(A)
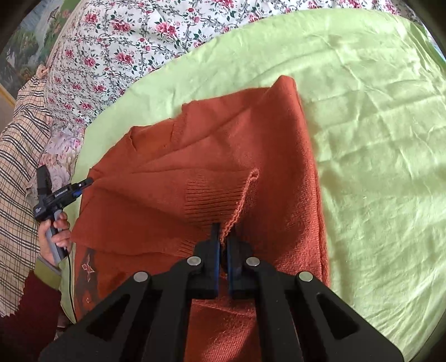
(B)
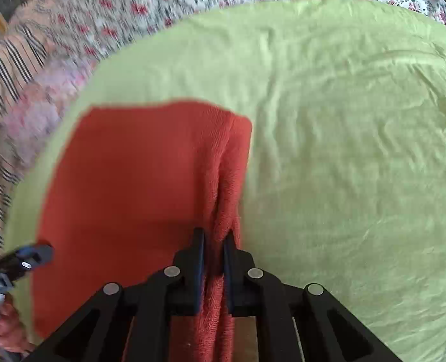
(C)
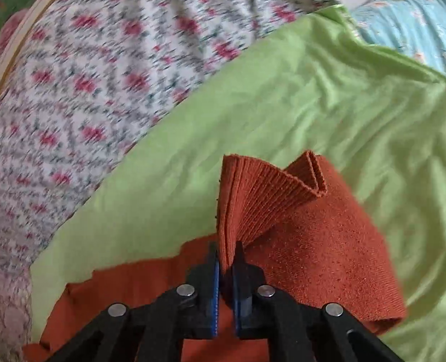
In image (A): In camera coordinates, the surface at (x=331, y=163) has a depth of 0.114 meters.
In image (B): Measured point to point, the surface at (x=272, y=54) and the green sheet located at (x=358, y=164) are 0.193 meters apart.
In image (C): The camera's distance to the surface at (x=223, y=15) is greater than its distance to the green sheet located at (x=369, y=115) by 0.123 meters.
